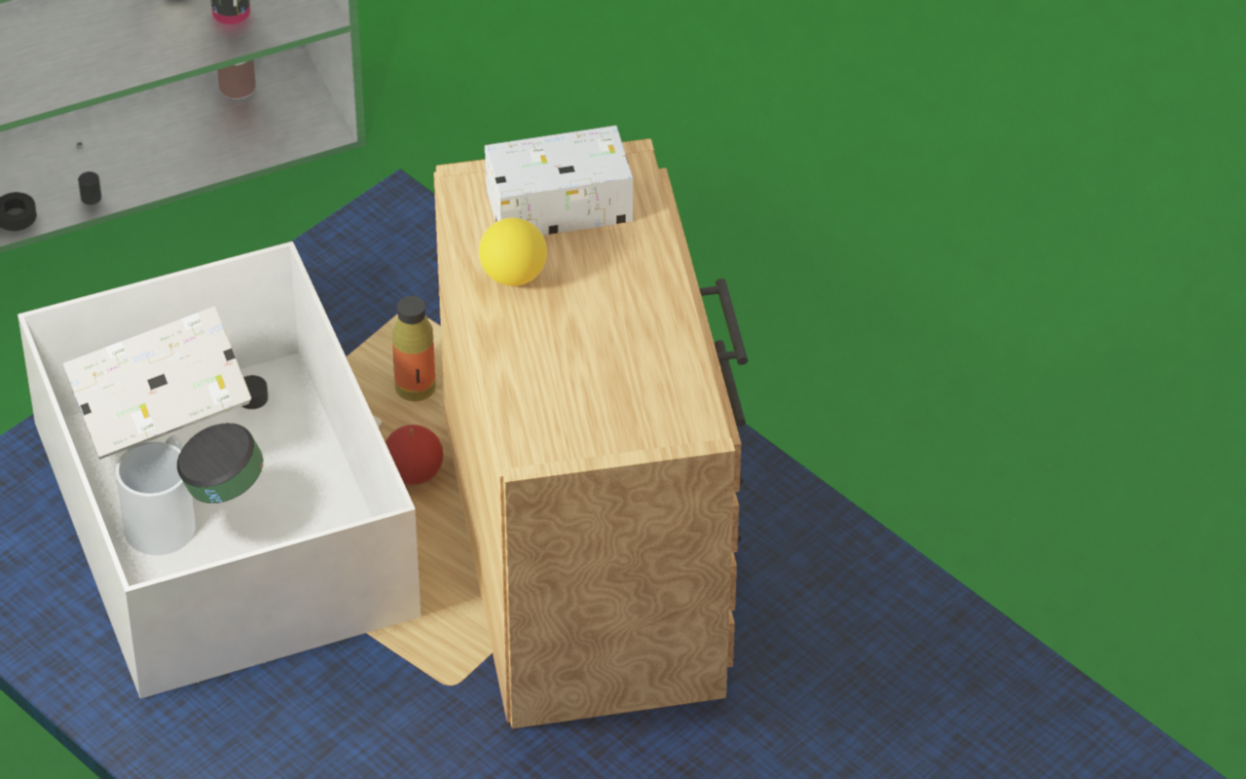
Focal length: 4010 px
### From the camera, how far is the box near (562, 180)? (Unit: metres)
3.94

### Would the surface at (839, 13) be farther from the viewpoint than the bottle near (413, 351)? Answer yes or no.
yes

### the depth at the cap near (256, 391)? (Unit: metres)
4.31

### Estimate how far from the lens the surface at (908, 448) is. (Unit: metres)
5.36

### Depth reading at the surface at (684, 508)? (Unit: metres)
3.83

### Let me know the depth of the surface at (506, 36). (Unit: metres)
5.91

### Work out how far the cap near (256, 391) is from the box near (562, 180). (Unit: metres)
0.54

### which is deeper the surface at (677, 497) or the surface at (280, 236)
surface at (280, 236)

